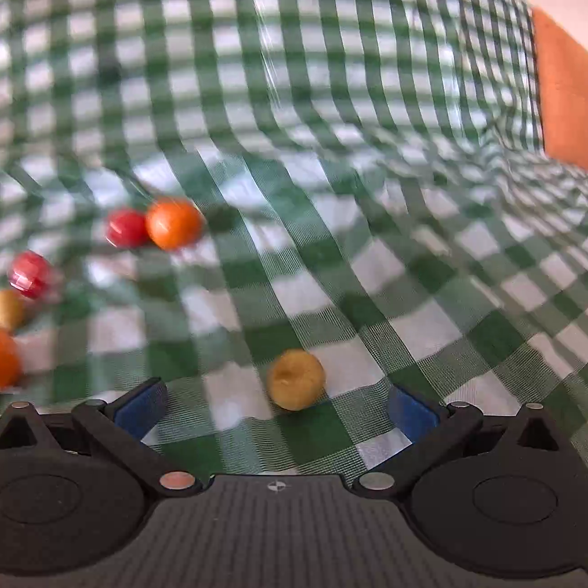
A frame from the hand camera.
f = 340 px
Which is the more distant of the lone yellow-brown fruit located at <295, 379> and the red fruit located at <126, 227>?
The red fruit
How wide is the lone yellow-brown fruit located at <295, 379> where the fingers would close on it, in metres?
0.027 metres
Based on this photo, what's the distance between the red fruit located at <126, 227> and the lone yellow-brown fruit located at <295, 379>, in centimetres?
16.1 centimetres
